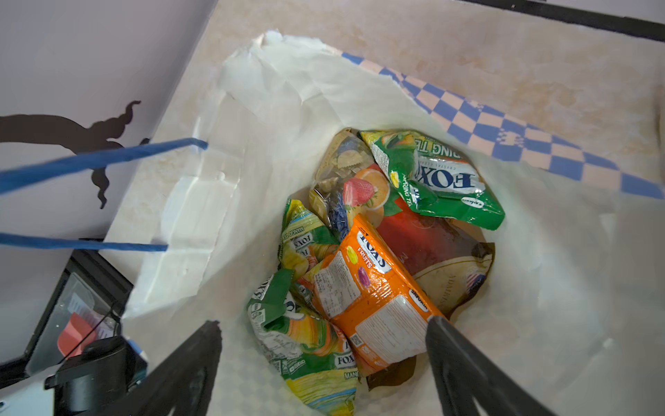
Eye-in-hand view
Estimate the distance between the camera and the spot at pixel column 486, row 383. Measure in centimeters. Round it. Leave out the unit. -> 6
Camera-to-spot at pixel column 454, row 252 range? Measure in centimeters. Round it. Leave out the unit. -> 24
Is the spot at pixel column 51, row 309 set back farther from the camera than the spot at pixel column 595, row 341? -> Yes.
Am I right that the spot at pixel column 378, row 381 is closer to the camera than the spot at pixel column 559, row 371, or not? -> No.
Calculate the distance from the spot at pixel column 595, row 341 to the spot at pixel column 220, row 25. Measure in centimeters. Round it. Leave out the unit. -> 69
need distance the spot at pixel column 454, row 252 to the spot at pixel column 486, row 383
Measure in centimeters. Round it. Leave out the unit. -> 20
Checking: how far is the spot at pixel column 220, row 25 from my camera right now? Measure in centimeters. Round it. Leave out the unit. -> 51
